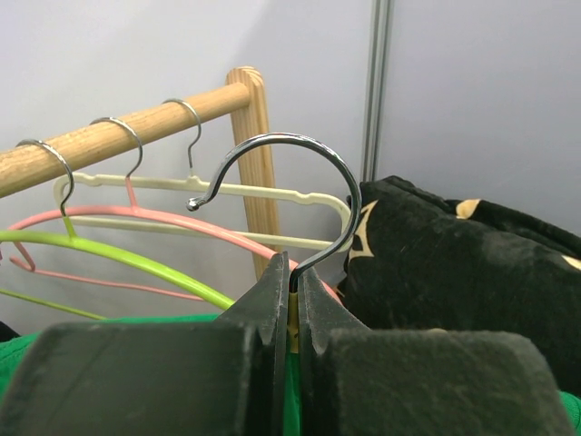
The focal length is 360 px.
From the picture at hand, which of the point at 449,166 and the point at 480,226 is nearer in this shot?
the point at 480,226

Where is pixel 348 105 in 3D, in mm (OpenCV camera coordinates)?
(110, -243, 747)

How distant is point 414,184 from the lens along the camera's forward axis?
80.1cm

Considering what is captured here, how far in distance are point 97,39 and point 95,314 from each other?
39.9 cm

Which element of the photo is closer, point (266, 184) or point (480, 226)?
point (266, 184)

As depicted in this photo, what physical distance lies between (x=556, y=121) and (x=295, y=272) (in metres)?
0.625

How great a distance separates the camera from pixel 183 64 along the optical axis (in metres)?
0.509

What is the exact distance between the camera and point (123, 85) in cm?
47.0

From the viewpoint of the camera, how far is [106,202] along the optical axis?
505 mm

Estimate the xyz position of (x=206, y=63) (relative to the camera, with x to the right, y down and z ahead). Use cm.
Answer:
(-13.4, -23.6, 52.7)

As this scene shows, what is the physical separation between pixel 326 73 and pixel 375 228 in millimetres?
311

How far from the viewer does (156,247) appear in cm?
58.5

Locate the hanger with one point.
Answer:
(296, 140)

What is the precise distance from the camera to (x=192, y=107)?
33.0 centimetres

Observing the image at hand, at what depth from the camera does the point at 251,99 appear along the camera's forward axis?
1.289 ft

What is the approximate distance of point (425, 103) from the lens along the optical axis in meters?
0.706

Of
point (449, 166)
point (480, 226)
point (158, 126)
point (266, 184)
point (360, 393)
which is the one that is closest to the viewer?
point (360, 393)

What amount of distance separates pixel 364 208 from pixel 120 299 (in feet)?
1.519
